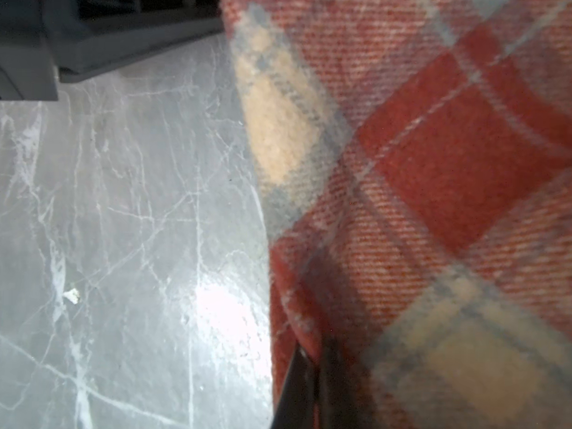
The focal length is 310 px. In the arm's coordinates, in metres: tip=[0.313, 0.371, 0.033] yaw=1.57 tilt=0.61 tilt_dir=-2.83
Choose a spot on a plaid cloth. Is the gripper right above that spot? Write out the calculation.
Plaid cloth: pixel (504, 91)
Spot straight below the gripper: (323, 330)
Gap right in the picture ~ 0.056 m
Gap up in the picture ~ 0.070 m
Picture right, in the arm's axes = (cos(yaw), sin(yaw)) = (cos(1.57), sin(1.57)) = (0.001, 1.000)
Picture up, in the arm's axes = (-sin(yaw), cos(yaw)) = (-1.000, 0.001)
Move = gap right * picture right + gap up * picture up = 0.056 * (0.001, 1.000) + 0.070 * (-1.000, 0.001) = (-0.070, 0.056) m
New position = tip + move = (0.313, 0.371) + (-0.070, 0.056) = (0.243, 0.427) m
Distance to move = sqrt((-0.070)**2 + 0.056**2) = 0.090 m
Lined up (within 0.02 m)? 0.090 >= 0.02, so no
